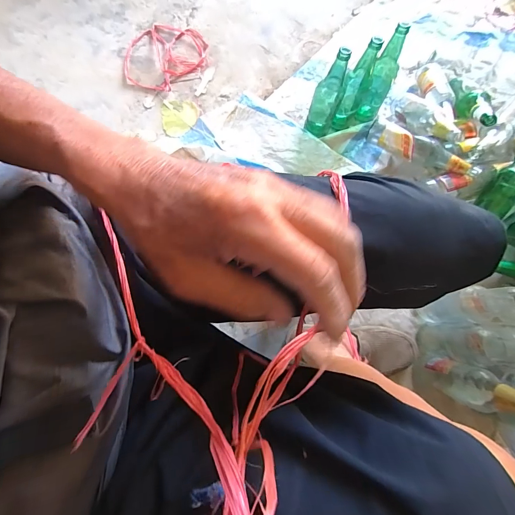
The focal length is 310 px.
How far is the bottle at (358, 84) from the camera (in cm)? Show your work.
Endpoints: (375, 36), (335, 132)
Physical span ≈ 25.0 cm
Span in pixels = √((375 - 335)² + (132 - 36)²) = 104 px
Depth = focal length · physical span / span in pixels = 310 · 25.0 / 104 = 74.5 cm
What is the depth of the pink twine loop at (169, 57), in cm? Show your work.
Endpoints: (123, 60), (207, 60)
Physical span ≈ 25.9 cm
Span in pixels = 207 - 123 = 84 px
Depth = focal length · physical span / span in pixels = 310 · 25.9 / 84 = 95.6 cm
